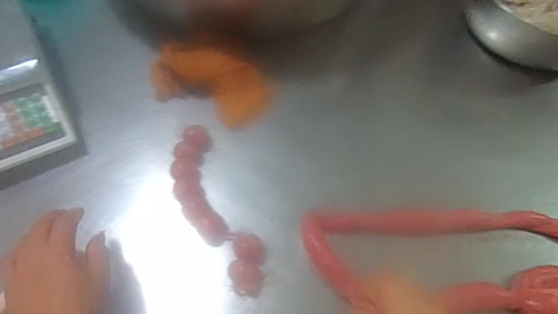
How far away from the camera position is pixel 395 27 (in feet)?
2.581

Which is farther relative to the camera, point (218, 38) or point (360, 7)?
point (360, 7)

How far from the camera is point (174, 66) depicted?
1.875 feet

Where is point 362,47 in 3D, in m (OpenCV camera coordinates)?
(0.179, -0.235, 0.775)

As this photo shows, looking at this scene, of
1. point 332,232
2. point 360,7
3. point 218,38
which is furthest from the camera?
point 360,7

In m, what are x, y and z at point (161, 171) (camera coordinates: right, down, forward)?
(-0.179, 0.023, 0.550)

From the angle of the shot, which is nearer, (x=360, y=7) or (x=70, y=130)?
(x=70, y=130)

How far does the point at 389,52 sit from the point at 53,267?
0.723 m

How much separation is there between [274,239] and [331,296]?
4.00 inches

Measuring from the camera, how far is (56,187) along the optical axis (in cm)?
50.3

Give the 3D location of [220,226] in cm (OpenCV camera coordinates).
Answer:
(-7.7, 9.2, 48.1)

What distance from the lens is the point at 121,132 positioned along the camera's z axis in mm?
565

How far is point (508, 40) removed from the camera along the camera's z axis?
673 millimetres

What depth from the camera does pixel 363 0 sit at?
0.731m

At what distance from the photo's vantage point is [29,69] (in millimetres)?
499

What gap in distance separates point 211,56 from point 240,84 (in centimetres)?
6.4

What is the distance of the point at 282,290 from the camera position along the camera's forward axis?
0.459 metres

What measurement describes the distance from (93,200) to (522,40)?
76.9cm

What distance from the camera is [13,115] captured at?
494 millimetres

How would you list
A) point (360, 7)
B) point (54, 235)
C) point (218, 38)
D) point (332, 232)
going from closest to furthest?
1. point (54, 235)
2. point (332, 232)
3. point (218, 38)
4. point (360, 7)

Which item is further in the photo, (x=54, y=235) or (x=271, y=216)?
(x=271, y=216)

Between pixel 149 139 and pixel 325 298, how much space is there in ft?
1.163

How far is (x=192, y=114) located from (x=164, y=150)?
7.9cm
